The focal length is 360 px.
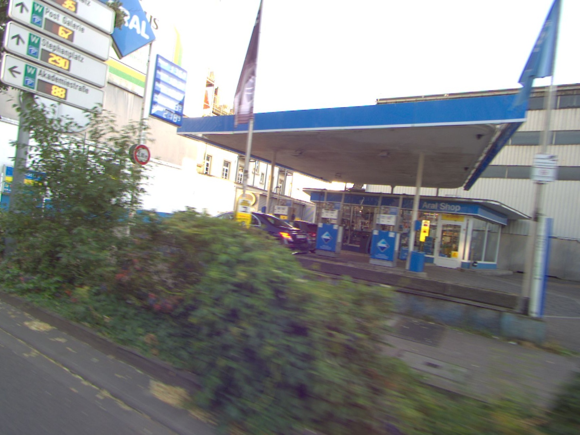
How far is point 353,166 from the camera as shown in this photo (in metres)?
16.1

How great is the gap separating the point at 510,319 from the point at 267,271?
4.49 metres

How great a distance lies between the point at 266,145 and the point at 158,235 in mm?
10126

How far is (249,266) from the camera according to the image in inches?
121

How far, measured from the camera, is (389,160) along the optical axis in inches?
554

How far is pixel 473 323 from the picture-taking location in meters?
5.92

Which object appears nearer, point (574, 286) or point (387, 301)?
point (387, 301)

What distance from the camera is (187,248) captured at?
4.10 m

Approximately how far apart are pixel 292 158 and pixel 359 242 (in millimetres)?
7006

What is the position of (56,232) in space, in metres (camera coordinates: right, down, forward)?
(-3.57, 0.23, 5.34)

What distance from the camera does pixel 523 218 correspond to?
21.5m

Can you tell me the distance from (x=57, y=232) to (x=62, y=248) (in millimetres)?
453

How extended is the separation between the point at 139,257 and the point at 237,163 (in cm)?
3590

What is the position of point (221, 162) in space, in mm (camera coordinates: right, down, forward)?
(-7078, -5401, 36680)

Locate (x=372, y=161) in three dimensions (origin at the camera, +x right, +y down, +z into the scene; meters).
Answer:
(3.34, -2.15, 14.62)

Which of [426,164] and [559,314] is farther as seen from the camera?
[426,164]

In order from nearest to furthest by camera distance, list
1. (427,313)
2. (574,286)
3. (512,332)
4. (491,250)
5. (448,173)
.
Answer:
(512,332), (427,313), (448,173), (574,286), (491,250)

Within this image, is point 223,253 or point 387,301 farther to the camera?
point 387,301

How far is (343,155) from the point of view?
14099 millimetres

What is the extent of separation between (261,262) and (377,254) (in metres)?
9.87

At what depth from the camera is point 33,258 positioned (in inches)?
200

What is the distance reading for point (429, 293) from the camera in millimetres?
6268

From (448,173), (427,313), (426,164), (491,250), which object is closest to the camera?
(427,313)
